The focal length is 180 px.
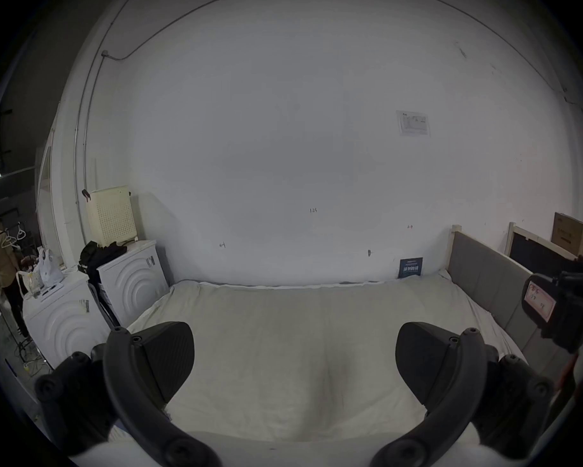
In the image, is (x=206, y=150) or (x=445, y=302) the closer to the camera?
(x=445, y=302)

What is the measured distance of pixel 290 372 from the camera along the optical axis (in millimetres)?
511

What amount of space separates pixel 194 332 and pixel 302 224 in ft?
2.73

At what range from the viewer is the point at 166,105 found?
3.204 feet

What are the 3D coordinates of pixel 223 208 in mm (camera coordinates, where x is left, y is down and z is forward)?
(444, -166, 1129)

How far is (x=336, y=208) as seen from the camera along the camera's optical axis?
3.340 ft

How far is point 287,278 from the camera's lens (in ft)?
3.88

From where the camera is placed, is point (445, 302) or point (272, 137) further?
point (272, 137)

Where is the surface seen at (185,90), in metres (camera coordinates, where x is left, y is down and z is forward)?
(0.795, -1.073, 0.926)

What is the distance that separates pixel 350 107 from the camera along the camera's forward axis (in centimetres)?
84.3

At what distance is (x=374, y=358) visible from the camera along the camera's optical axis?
1.678 feet

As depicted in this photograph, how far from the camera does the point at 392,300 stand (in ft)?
2.68

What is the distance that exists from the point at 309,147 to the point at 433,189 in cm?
80.7

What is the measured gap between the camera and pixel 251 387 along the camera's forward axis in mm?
451

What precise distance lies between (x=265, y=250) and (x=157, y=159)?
1145 millimetres

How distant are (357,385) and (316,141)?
113.0 centimetres

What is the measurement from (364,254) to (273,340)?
2.399ft

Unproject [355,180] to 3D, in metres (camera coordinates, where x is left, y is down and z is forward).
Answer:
(-0.361, -0.302, 0.957)

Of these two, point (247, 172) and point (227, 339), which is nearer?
point (227, 339)

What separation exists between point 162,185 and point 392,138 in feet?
5.41

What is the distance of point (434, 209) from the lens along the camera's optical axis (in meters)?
0.91
